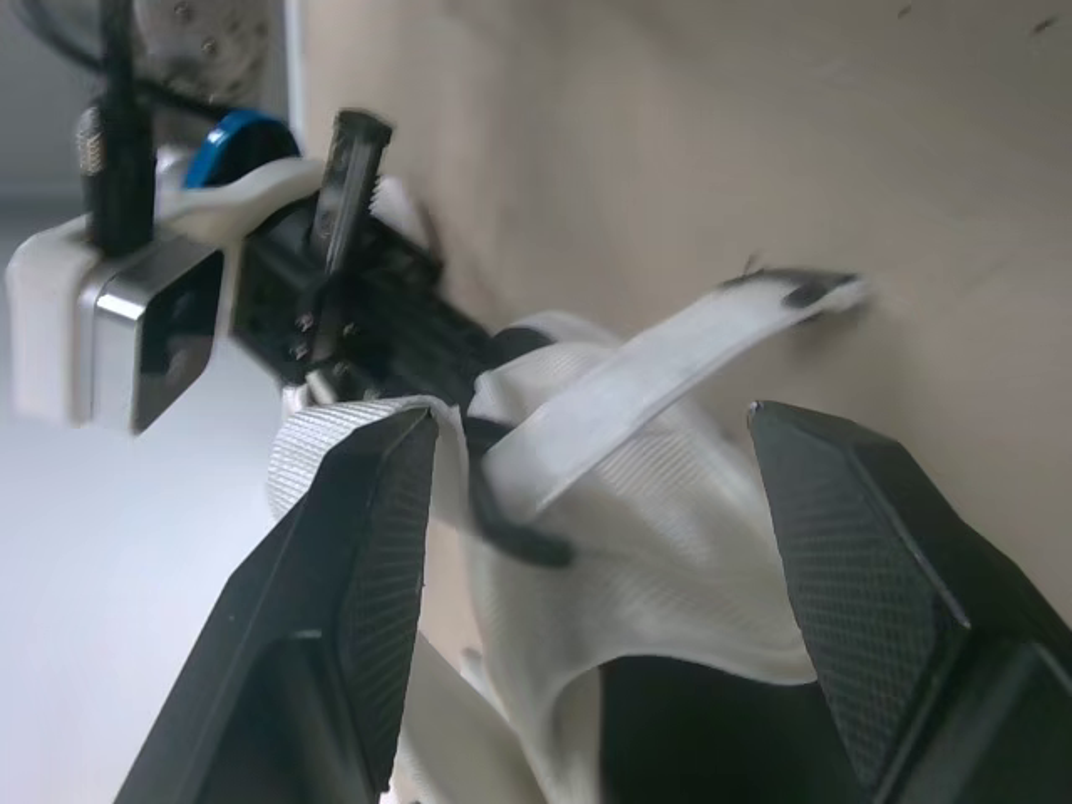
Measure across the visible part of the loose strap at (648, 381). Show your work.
True span ≈ 6.8 cm
Edge pixels: (493, 484), (816, 271)
Span in the image = sqrt((816 - 493)^2 + (484 - 271)^2) = 387 px
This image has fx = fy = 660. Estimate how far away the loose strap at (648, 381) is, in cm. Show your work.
Distance from the camera = focal length * true span / span in the image = 660 * 6.8 / 387 = 11.6 cm
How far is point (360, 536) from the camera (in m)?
0.07
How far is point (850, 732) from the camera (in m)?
0.07
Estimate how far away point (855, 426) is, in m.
0.08
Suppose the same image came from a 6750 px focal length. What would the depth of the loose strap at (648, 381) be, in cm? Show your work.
Distance from the camera = focal length * true span / span in the image = 6750 * 6.8 / 387 = 118.6 cm
